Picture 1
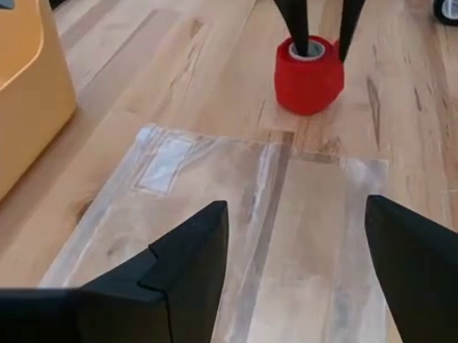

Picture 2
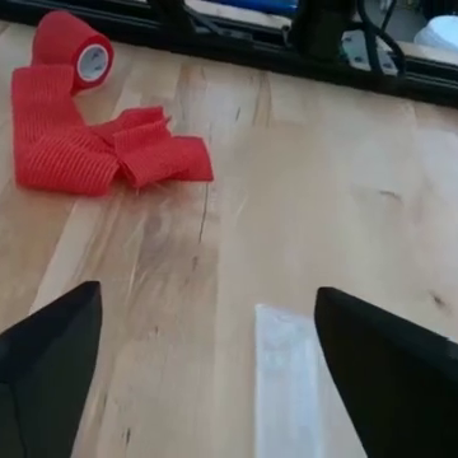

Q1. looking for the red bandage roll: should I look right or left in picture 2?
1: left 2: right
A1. 1

